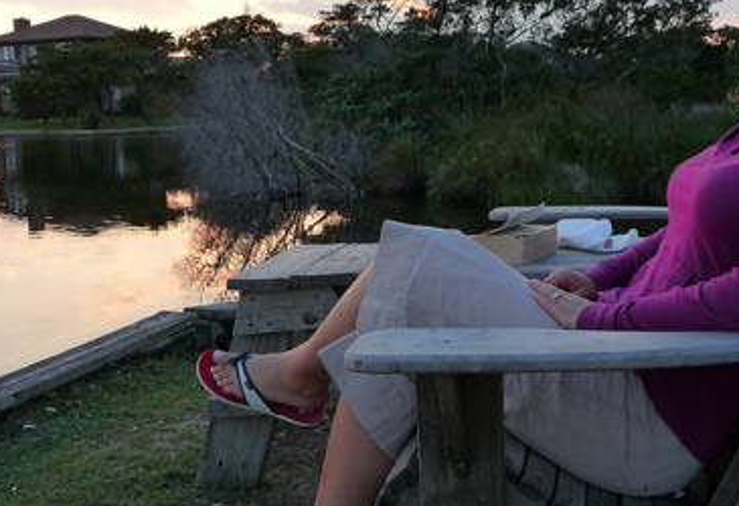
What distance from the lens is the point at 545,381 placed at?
1.88 metres

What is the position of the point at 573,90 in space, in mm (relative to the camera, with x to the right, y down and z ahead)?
(4578, -3641, 21406)

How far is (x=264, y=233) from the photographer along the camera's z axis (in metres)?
12.3

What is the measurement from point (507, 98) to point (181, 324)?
16.4 meters

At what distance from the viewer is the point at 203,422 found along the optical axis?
3.78 meters

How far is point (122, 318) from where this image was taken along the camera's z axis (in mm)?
6578

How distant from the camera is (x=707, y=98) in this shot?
2051cm

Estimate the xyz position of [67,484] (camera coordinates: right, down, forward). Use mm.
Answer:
(-968, 748, 3148)

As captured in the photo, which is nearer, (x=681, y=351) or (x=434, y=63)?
(x=681, y=351)

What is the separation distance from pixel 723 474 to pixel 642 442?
18 cm

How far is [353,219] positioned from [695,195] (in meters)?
11.8

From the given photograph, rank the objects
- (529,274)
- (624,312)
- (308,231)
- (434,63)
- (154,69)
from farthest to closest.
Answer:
(154,69)
(434,63)
(308,231)
(529,274)
(624,312)

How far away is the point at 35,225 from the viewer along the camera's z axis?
38.2ft

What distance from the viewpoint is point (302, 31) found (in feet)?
79.8

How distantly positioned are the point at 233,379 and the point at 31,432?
1.62 m

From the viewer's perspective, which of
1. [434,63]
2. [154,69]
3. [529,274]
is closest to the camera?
[529,274]

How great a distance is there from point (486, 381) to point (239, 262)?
317 inches

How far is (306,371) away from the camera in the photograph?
2313mm

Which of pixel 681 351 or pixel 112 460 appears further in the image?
pixel 112 460

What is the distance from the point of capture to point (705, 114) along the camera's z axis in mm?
15279

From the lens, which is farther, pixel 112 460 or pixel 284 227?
pixel 284 227

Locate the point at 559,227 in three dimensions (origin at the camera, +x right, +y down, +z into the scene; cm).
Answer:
(69, -9, 348)

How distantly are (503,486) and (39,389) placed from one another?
271 cm
